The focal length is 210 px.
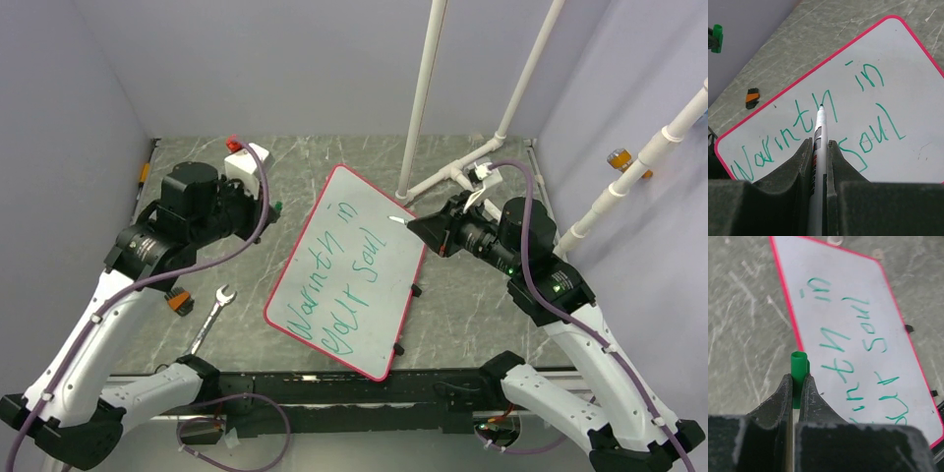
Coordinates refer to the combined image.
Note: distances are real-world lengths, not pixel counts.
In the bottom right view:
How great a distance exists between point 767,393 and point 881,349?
249mm

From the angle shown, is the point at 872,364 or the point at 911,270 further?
the point at 911,270

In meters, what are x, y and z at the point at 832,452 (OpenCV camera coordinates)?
(0.001, 0.014, 0.031)

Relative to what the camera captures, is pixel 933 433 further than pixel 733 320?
No

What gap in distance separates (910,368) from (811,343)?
0.793ft

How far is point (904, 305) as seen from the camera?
0.539m

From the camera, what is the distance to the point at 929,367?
1.673 ft

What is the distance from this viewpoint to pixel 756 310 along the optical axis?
0.480 metres

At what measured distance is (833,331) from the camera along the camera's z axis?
13.29 inches

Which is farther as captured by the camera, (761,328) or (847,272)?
(761,328)

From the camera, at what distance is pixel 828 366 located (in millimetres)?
305

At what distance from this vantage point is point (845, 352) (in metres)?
0.339

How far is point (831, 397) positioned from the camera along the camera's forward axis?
290mm

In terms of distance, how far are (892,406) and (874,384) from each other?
0.052 meters

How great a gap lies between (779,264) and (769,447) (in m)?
0.315

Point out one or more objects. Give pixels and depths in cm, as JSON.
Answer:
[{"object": "green cap", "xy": [799, 365], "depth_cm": 13.5}]

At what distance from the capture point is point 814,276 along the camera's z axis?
1.167 feet

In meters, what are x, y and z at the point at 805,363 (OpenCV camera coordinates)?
(-0.014, 0.006, 0.136)
